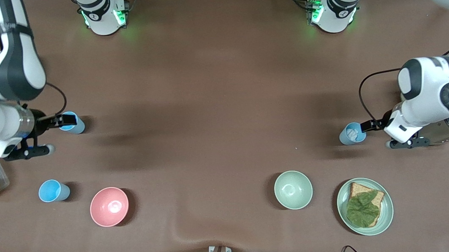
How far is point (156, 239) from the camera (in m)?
0.98
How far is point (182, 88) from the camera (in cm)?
117.8
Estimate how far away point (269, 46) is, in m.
1.23
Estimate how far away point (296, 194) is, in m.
1.01
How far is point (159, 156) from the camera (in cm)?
108.7
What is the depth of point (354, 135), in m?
1.00
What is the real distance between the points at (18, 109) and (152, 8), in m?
0.86
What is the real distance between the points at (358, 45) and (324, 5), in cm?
23.4
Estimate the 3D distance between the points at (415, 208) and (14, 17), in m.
1.30
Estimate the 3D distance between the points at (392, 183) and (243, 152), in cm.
55.4
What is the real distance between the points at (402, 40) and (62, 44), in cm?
152.5
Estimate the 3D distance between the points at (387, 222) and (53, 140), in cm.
128.7
